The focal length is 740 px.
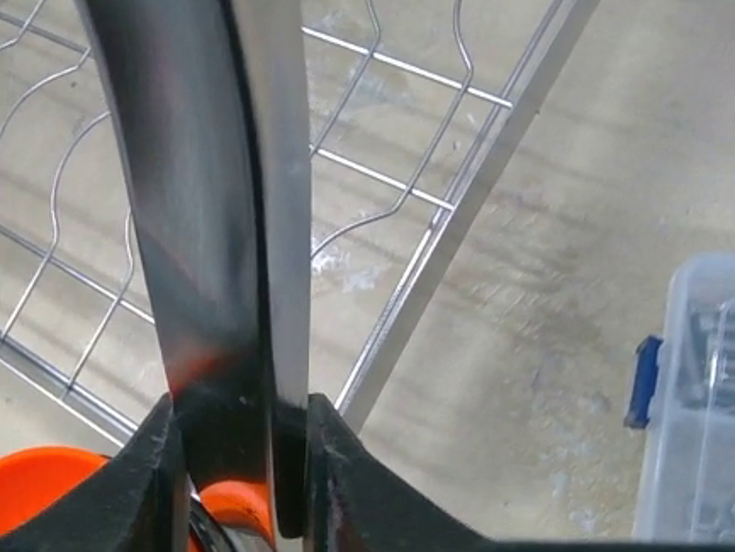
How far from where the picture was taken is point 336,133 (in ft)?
1.056

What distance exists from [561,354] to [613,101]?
101 millimetres

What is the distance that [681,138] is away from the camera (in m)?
0.295

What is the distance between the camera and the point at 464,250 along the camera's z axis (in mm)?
297

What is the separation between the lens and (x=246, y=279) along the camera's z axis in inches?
3.72

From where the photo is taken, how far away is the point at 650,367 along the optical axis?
232mm

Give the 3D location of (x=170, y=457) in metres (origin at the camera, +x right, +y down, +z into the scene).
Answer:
(-0.029, 0.027, 0.103)

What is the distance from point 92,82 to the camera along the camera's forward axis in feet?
1.164

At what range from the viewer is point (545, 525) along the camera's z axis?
0.262 m

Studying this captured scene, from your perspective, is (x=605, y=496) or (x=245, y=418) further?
(x=605, y=496)

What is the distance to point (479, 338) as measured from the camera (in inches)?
11.23

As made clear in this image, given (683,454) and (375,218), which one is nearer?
(683,454)

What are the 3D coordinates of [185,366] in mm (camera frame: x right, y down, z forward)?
(-27, 13, 107)

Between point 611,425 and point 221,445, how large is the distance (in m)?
0.186

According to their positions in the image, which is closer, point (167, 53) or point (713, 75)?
point (167, 53)

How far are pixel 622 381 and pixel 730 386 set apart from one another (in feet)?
0.159

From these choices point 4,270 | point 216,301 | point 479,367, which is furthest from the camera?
point 4,270

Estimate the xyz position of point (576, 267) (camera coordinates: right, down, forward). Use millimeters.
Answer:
(75, -2, 287)

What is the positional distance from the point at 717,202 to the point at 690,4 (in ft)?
0.269

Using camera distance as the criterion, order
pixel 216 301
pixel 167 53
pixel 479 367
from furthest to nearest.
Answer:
1. pixel 479 367
2. pixel 216 301
3. pixel 167 53

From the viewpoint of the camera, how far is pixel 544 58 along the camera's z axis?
314 millimetres

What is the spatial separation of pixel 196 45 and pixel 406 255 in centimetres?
22.7
